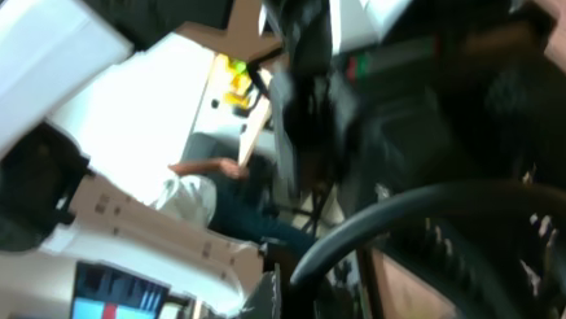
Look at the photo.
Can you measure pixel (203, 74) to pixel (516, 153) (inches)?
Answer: Best guess: 103.4 inches.
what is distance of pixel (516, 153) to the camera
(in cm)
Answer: Depth: 12.3 centimetres.
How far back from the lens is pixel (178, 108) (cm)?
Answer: The camera is 275.2 centimetres from pixel (178, 108).
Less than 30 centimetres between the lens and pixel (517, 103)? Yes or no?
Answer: yes
